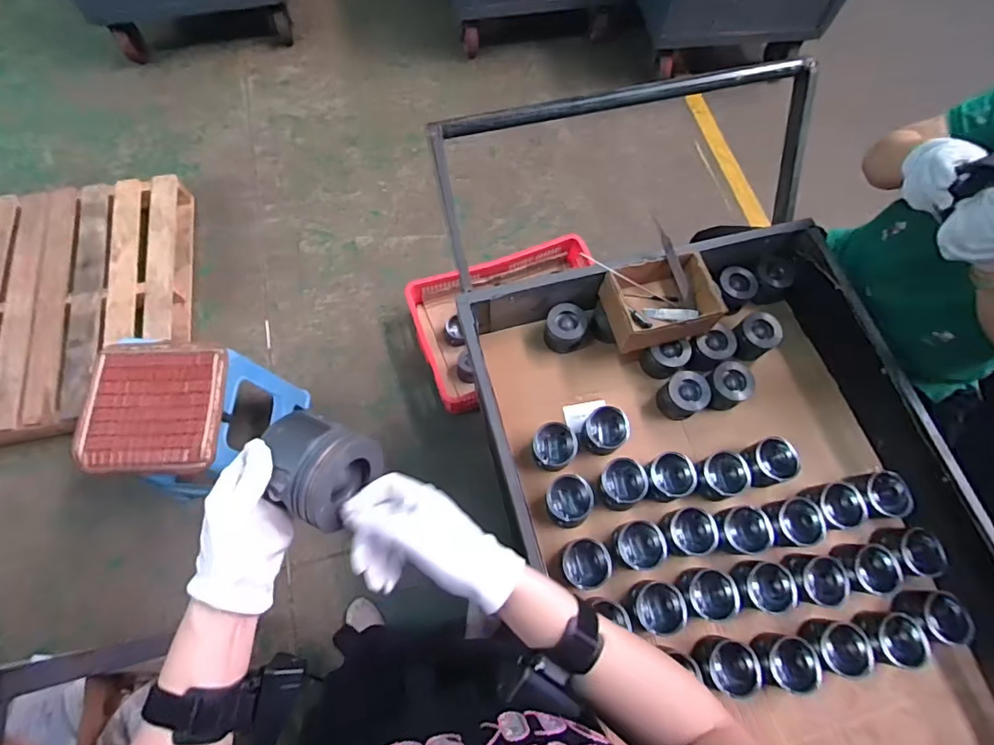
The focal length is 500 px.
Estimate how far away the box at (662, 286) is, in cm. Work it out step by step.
Edge pixels: (605, 317), (716, 284)
True size ≈ 23.7 cm
Size in the image = √((716 - 605)² + (317 - 284)²) = 116 px
Distance = focal length × true size / size in the image = 500 × 23.7 / 116 = 102.2 cm
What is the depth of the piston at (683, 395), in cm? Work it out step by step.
Edge pixels: (656, 395), (711, 395)
True size ≈ 11.4 cm
Size in the image = 711 - 656 = 55 px
Distance = focal length × true size / size in the image = 500 × 11.4 / 55 = 103.6 cm
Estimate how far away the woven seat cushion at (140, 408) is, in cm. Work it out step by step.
Edge pixels: (78, 417), (221, 416)
True size ≈ 32.1 cm
Size in the image = √((221 - 78)² + (417 - 416)²) = 143 px
Distance = focal length × true size / size in the image = 500 × 32.1 / 143 = 112.2 cm
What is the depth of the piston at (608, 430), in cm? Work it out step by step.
Edge pixels: (580, 430), (630, 430)
True size ≈ 10.0 cm
Size in the image = 630 - 580 = 50 px
Distance = focal length × true size / size in the image = 500 × 10.0 / 50 = 100.0 cm
